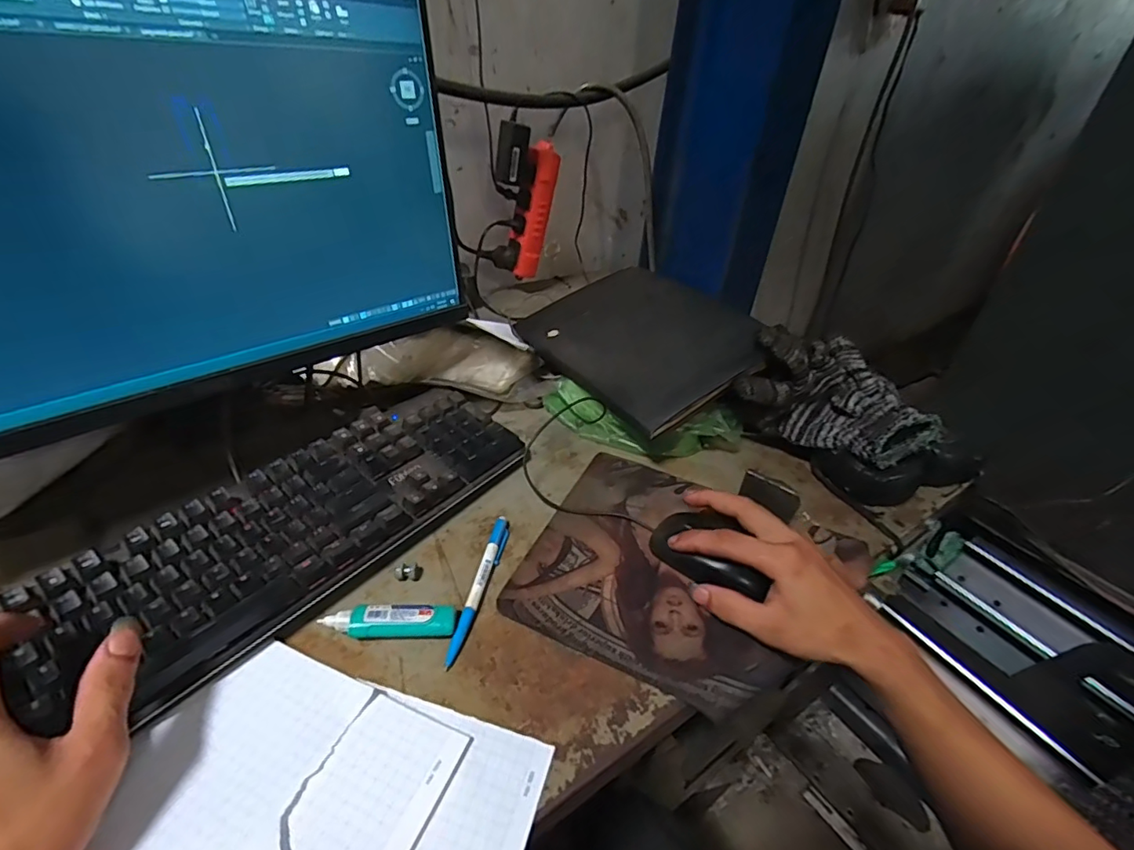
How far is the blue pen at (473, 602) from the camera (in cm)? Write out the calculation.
Edge pixels: (506, 519), (448, 669)
Actual size parallel to the image plane ≈ 12.8 cm
Size in pixels = √((506 − 448)² + (669 − 519)²) = 161 px
Focal length ≈ 530 px
Depth = focal length × actual size ÷ size in pixels = 530 × 12.8 ÷ 161 = 42.1 cm
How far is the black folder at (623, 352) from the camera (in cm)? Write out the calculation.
Edge pixels: (514, 326), (763, 363)
Actual size parallel to the image plane ≈ 30.0 cm
Size in pixels = √((763 − 514)² + (363 − 326)²) = 252 px
Depth = focal length × actual size ÷ size in pixels = 530 × 30.0 ÷ 252 = 63.1 cm
